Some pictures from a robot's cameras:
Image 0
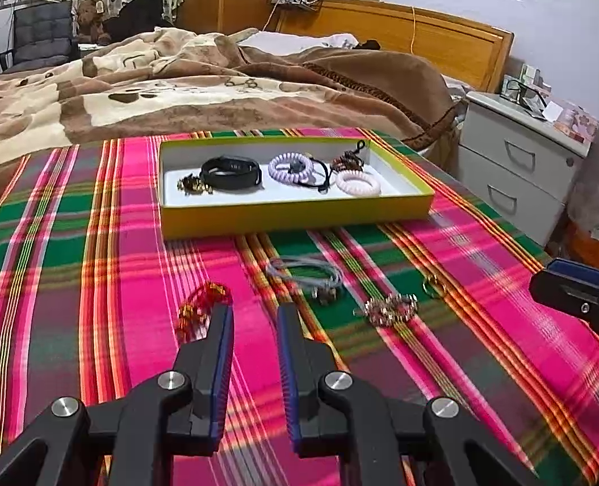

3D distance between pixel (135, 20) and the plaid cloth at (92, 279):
248.8 cm
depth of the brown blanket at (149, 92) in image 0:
78.7 cm
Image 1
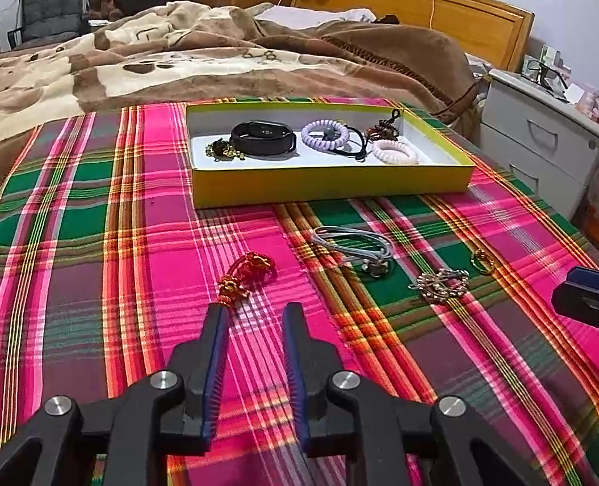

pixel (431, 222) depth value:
28.9 cm
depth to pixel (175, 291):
19.4 cm
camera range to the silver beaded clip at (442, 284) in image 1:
23.2 cm
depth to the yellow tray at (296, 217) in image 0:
30.9 cm
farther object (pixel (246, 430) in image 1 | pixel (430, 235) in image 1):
pixel (430, 235) in image 1
